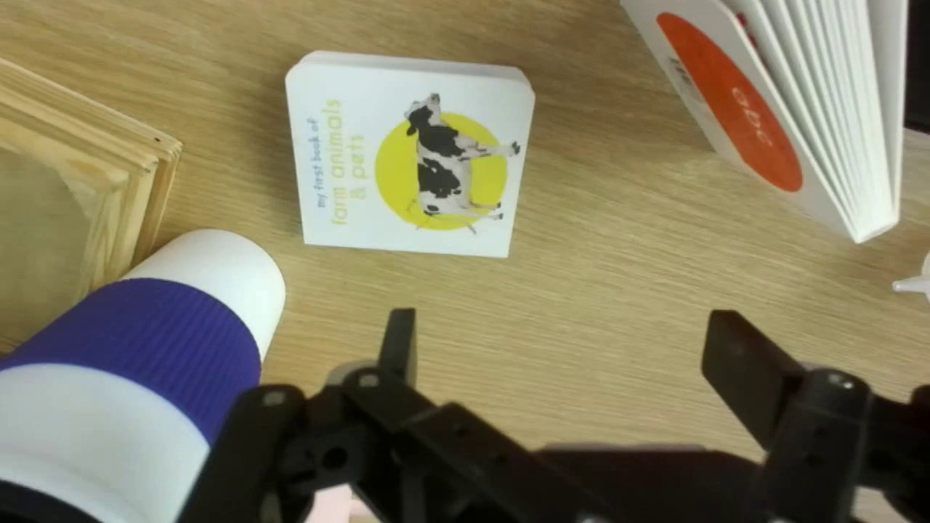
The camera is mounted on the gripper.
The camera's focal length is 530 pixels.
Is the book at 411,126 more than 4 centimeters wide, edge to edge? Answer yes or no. Yes
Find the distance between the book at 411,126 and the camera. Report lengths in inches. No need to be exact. That's 9 inches.
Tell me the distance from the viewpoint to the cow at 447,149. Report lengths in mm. 228 millimeters.
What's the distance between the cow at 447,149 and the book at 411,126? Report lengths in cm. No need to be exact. The distance is about 2 centimeters.
